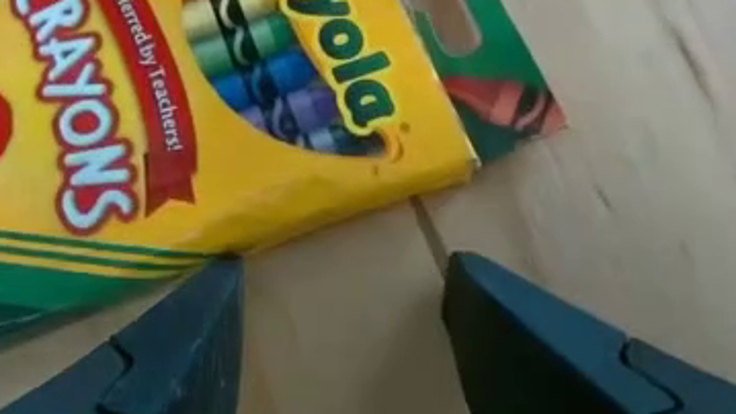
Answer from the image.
Straight-line range from the fingertips to the crayon box near (181, 83): 4 centimetres.
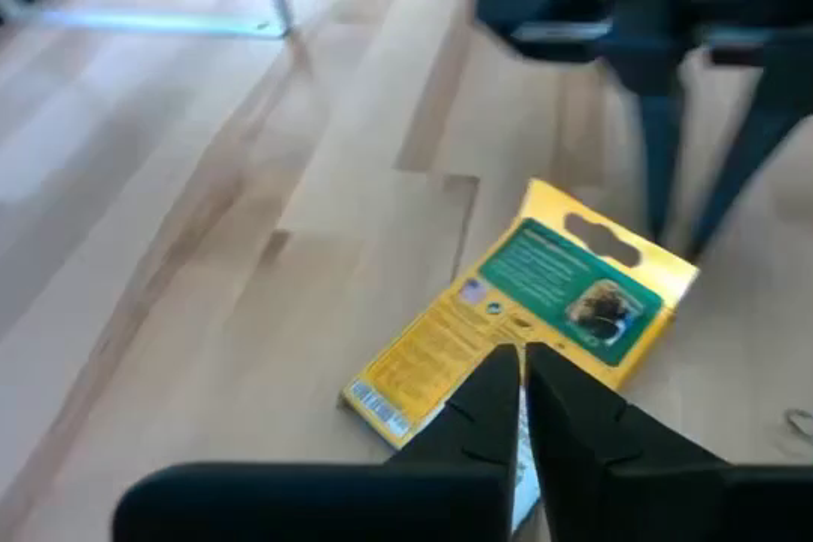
Straight-line range from the fingertips to the crayon box near (523, 307): 7 centimetres.
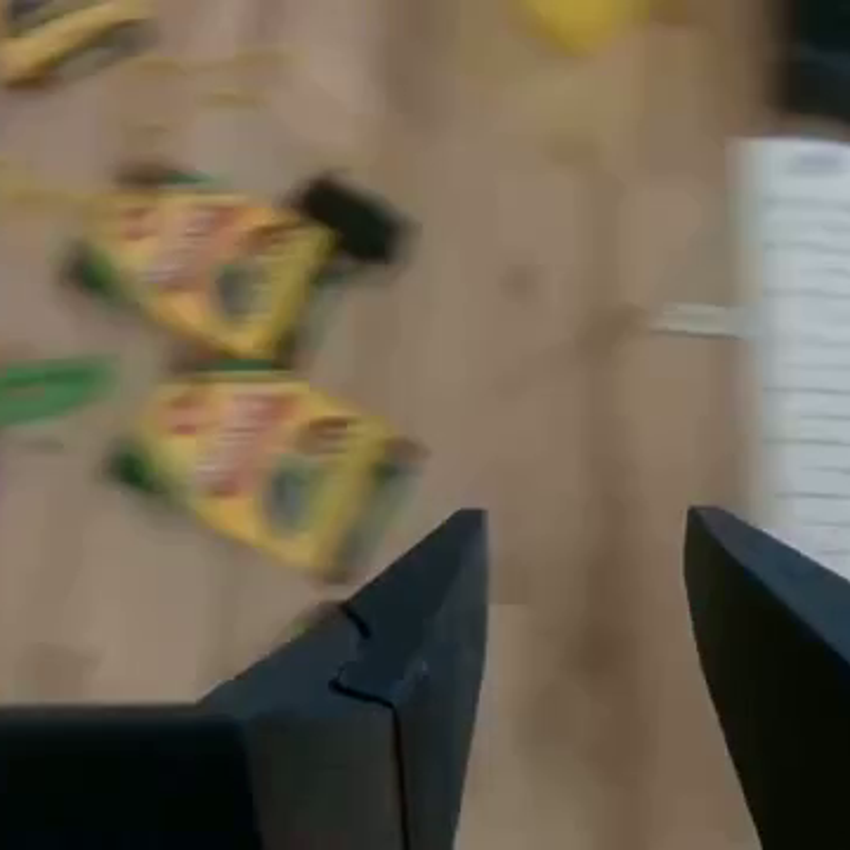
Straight-line range from the fingertips to the flat yellow-and-green cardboard crayon boxes near (265, 461): 26 centimetres.
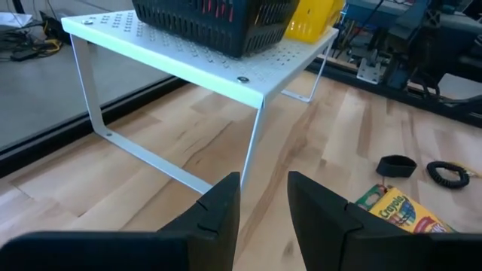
Straight-line range from the fingertips to the white stand near (225, 64): 12 centimetres.
